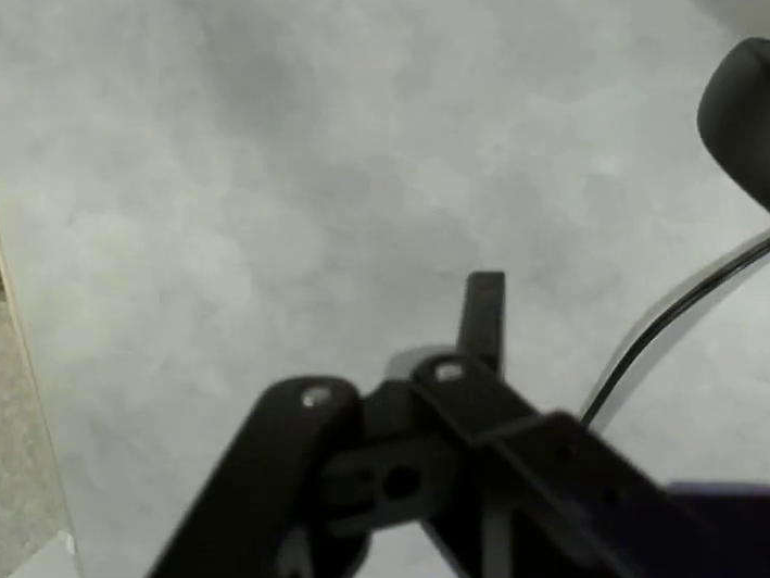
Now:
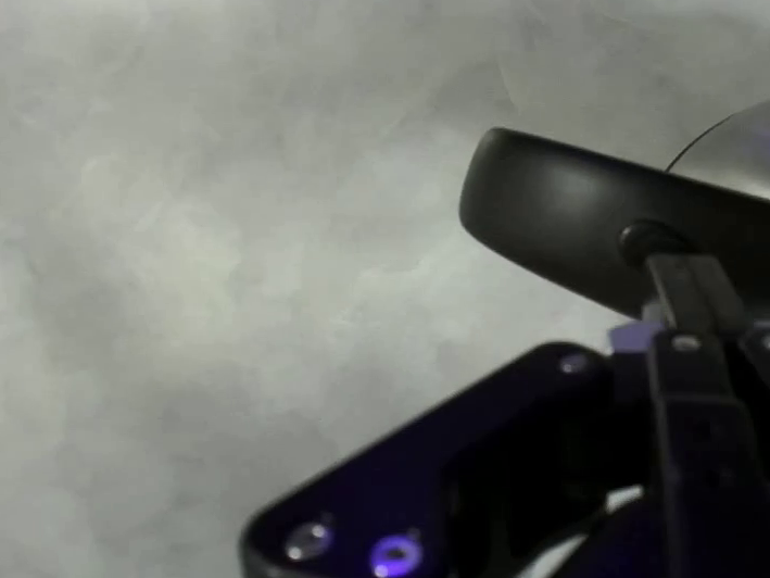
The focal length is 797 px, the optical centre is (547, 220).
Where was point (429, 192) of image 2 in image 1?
[613, 29]
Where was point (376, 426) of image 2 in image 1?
[518, 240]
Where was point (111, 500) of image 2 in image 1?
[270, 254]
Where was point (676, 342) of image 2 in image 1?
on the gripper
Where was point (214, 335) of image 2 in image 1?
[377, 127]
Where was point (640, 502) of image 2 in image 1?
on the gripper
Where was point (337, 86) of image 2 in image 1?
out of view
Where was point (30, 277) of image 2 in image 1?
[207, 39]
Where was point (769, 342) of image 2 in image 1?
on the gripper
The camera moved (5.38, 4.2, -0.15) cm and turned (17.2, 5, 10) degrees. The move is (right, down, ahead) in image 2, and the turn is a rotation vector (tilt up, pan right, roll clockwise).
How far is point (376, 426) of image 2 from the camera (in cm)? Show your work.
Same point in image 1: (518, 240)
Lens distortion: small
Corrected for the turn = (518, 240) rotated by (-17.2, -5, -10) degrees = (470, 500)
Shift in x = 470 - 376 = 94 px
Pixels from centre = 470 - 547 = -77 px
Depth = (focal length · move right - pixels from centre · move ahead) / shift = (797 · 5.38 - (-77) · (-0.15)) / 94 = (4287.86 - 11.55) / 94 = 4276.31 / 94 = 45.5 cm
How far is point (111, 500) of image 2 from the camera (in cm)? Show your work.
Same point in image 1: (270, 254)
Lens distortion: small
Corrected for the turn = (270, 254) rotated by (-17.2, -5, -10) degrees = (200, 571)
Shift in x = 200 - 111 = 89 px
Pixels from centre = 200 - 547 = -347 px
Depth = (focal length · move right - pixels from centre · move ahead) / shift = (797 · 5.38 - (-347) · (-0.15)) / 89 = (4287.86 - 52.05) / 89 = 4235.81 / 89 = 47.6 cm
